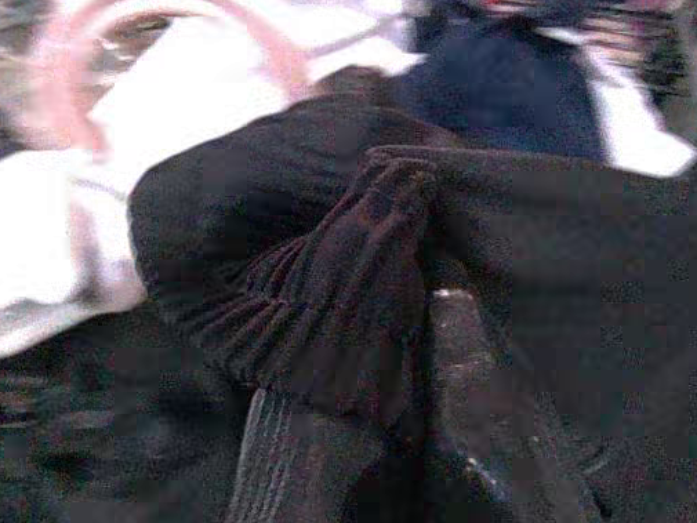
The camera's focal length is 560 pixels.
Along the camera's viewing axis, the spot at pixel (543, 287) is 101 mm out.
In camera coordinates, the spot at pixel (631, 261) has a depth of 103 mm.
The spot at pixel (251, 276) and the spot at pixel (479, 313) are 29 mm apart.
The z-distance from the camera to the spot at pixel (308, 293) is 65 mm.
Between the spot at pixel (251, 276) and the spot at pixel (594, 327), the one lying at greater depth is the spot at pixel (594, 327).
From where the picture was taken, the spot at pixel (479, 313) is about 69 mm away.
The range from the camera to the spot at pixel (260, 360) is 61 mm.
